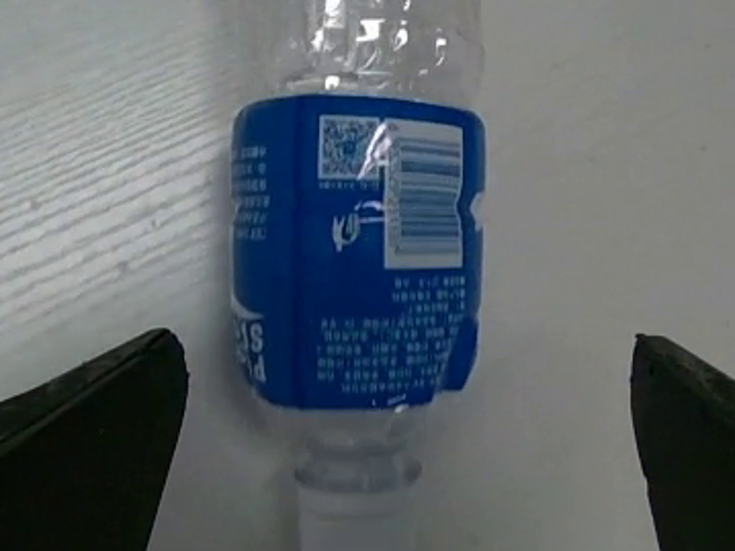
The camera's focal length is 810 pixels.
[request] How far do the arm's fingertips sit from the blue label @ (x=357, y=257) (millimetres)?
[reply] The blue label @ (x=357, y=257) is 32mm away.
